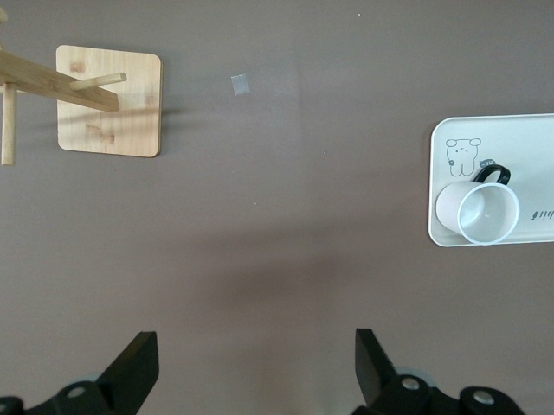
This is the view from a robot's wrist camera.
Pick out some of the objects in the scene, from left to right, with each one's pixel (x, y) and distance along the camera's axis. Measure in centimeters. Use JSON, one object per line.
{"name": "wooden mug rack", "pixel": [109, 101], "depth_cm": 50.4}
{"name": "clear tape piece", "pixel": [240, 84], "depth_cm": 53.5}
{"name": "white mug", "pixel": [483, 213], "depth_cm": 57.9}
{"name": "white tray", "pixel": [524, 144], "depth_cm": 56.2}

